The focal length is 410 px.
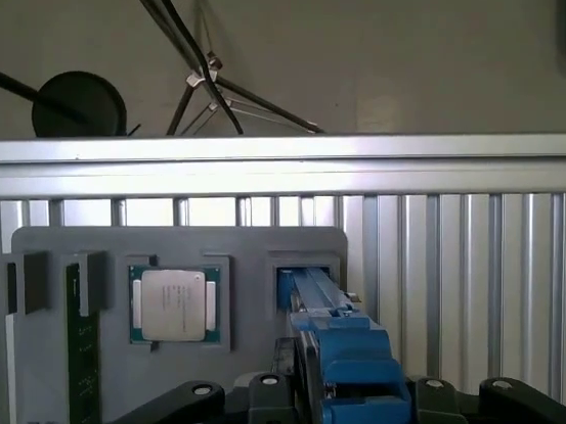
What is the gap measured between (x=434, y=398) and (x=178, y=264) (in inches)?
7.01

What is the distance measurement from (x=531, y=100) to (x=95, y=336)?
46.79 inches

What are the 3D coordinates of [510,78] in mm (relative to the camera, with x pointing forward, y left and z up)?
(1069, -601, 355)

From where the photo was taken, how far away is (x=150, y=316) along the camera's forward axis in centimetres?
23.3

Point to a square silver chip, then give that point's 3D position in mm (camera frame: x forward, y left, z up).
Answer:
(175, 304), at (233, 62, -54)

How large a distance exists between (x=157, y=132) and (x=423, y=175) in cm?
91.1

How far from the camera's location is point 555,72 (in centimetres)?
107.0

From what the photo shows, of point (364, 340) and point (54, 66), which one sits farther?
point (54, 66)

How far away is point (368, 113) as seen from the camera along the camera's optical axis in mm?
1060

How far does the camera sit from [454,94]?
106.6 centimetres

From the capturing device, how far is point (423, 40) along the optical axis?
1071 mm

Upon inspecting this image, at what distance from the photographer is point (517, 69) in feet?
3.510

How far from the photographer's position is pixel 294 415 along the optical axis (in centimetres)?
9.1

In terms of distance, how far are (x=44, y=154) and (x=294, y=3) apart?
970 millimetres

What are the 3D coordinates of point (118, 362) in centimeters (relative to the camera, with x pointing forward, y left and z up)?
(24.6, 10.2, -9.3)

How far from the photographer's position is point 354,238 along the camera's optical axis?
25.6cm

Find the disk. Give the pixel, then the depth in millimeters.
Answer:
[347,389], 106 millimeters

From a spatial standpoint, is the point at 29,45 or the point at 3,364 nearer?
the point at 3,364
